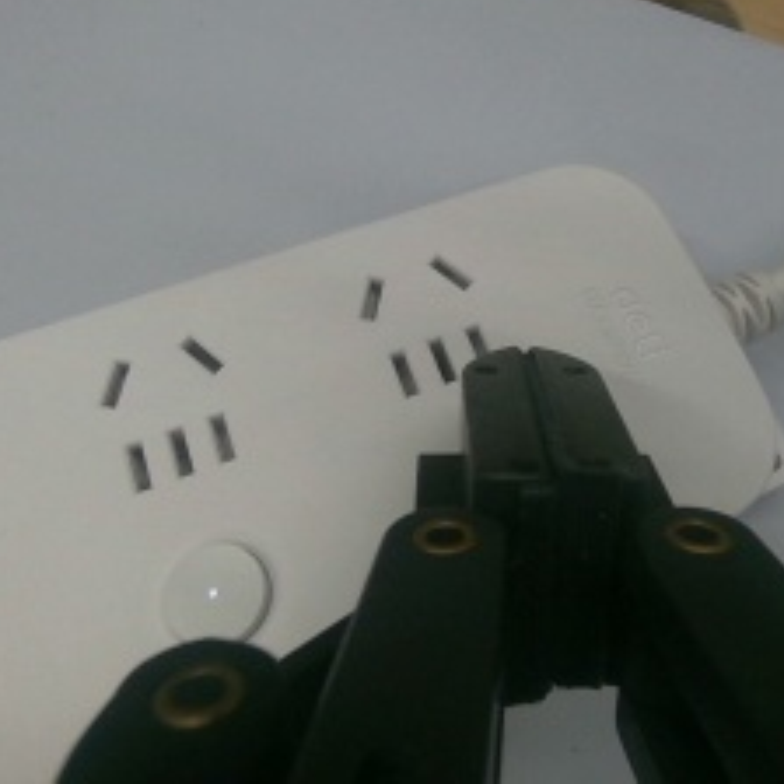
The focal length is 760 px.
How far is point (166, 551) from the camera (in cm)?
11.3
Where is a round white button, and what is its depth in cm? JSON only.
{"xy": [215, 589], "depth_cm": 11.0}
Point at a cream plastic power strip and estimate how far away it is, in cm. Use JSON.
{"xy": [113, 488], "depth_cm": 11.6}
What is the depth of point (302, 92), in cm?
18.5
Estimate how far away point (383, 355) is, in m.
0.126
